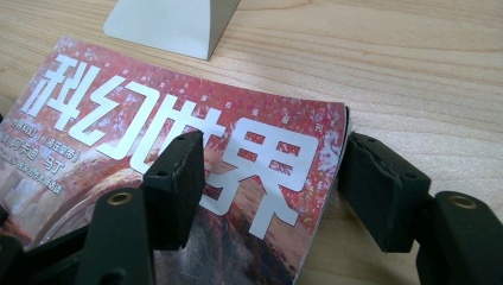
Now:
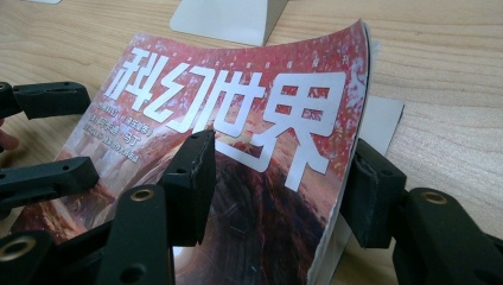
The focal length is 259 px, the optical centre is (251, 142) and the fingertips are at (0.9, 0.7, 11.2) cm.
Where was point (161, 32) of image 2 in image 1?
[93, 37]
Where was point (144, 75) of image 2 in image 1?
[70, 88]
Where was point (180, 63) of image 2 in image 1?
[114, 76]
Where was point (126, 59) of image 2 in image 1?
[49, 68]
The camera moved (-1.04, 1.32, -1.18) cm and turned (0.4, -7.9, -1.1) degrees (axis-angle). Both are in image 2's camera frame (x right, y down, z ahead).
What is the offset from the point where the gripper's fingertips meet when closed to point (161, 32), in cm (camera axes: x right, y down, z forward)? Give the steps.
Match in image 1: (93, 37)
Lens distortion: small
Corrected for the turn = (93, 37) rotated by (-0.4, 7.9, 1.1) degrees = (141, 44)
Disparity in x = 141 - 161 = -20 px
Pixels from centre = 141 - 251 = -110 px
Depth = (focal length * move right - pixels from centre * move ahead) / disparity = (259 * (-1.04) - (-110) * (-1.18)) / (-20) = (-269.36 - 129.8) / (-20) = -399.16 / (-20) = 20.0 cm
Right of the camera = (x - centre x) * depth / focal length = (161 - 251) * 20.0 / 259 = -6.9 cm
Down from the camera = (y - centre y) * depth / focal length = (32 - 142) * 20.0 / 259 = -8.5 cm
Offset = (right, down, depth) - fingertips = (-6.9, -8.5, 20.0) - (0.9, 0.7, 11.2) = (-7.8, -9.2, 8.8) cm
Would the fingertips close on that exact spot? no
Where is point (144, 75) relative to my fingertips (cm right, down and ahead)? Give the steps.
Match in image 1: (70, 88)
Lens distortion: small
Corrected for the turn = (70, 88) rotated by (-0.4, 7.9, 1.1) degrees = (120, 91)
Disparity in x = 120 - 144 = -24 px
Pixels from centre = 120 - 251 = -131 px
Depth = (focal length * move right - pixels from centre * move ahead) / disparity = (259 * (-1.04) - (-131) * (-1.18)) / (-24) = (-269.36 - 154.58) / (-24) = -423.94 / (-24) = 17.7 cm
Right of the camera = (x - centre x) * depth / focal length = (144 - 251) * 17.7 / 259 = -7.3 cm
Down from the camera = (y - centre y) * depth / focal length = (75 - 142) * 17.7 / 259 = -4.6 cm
Offset = (right, down, depth) - fingertips = (-7.3, -4.6, 17.7) - (0.9, 0.7, 11.2) = (-8.2, -5.3, 6.5) cm
Would the fingertips close on that exact spot? no
